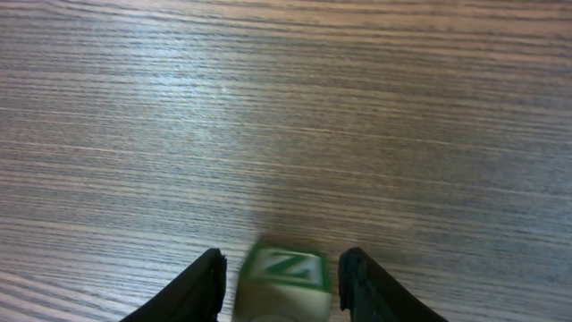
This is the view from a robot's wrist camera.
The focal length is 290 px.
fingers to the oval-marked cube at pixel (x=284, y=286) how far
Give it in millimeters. Looks like 8 mm.
